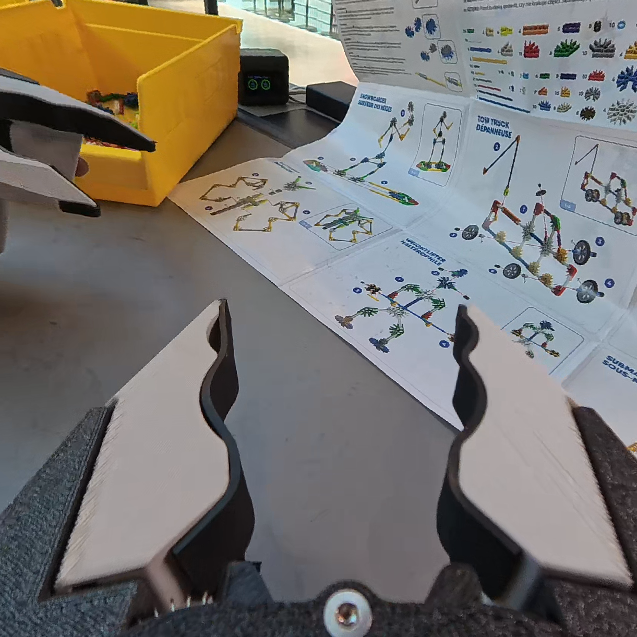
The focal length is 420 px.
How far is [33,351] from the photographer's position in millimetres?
257

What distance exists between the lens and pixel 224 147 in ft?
1.654

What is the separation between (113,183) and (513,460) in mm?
385

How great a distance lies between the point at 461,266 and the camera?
34.8 centimetres

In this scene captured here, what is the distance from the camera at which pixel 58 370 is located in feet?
0.812

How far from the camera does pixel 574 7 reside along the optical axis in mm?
259

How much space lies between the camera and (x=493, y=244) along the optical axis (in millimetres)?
362

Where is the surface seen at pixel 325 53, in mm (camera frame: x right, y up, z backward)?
(90, 2374, -4007)

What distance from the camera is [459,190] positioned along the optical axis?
1.307 ft

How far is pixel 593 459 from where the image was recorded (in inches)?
2.87

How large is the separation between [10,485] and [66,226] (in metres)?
0.231

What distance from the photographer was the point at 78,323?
27.7cm

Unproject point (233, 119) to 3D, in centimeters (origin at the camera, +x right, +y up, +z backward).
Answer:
(-10.7, 25.5, -57.7)

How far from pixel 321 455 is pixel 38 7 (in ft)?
1.887

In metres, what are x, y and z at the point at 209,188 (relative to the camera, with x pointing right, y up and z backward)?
(-0.103, 0.123, -0.426)

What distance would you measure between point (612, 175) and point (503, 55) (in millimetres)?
118
